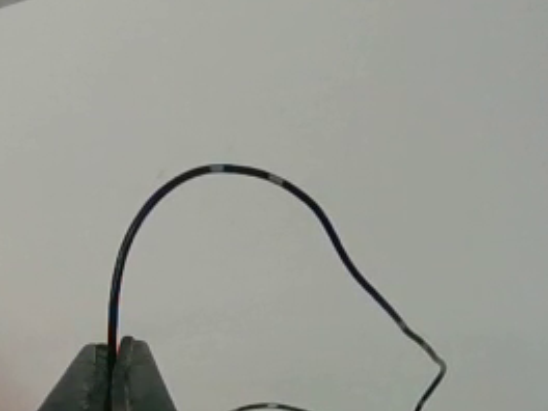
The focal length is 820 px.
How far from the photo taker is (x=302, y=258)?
1.412ft

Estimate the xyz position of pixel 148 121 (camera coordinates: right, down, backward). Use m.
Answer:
(-0.079, -0.053, -0.513)

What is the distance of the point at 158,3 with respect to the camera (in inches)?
22.45

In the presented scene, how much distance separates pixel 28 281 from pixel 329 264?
0.18 metres

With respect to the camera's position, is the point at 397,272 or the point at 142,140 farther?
the point at 142,140

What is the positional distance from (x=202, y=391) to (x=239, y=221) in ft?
0.32

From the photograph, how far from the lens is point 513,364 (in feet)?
1.22

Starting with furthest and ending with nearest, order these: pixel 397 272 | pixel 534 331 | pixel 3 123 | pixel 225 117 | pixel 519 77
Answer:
pixel 3 123 → pixel 225 117 → pixel 519 77 → pixel 397 272 → pixel 534 331

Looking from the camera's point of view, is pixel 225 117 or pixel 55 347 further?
pixel 225 117

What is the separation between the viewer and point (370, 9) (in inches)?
20.04

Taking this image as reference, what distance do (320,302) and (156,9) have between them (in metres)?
0.26

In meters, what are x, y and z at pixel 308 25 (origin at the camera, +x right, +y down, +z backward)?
(0.019, -0.109, -0.517)

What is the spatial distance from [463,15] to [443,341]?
0.20 meters

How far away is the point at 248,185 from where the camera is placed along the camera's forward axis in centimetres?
46.5

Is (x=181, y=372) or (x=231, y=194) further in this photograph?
(x=231, y=194)

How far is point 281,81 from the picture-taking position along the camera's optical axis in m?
0.50

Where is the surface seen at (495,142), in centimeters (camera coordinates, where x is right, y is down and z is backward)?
(10.9, -3.1, -43.6)

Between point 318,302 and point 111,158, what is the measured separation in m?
0.17

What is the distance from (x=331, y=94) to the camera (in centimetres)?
48.4

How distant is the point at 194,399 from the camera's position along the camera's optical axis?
0.40 m

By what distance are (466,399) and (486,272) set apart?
0.206 ft

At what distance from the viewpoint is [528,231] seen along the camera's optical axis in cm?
40.5

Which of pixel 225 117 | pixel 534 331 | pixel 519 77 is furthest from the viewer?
pixel 225 117
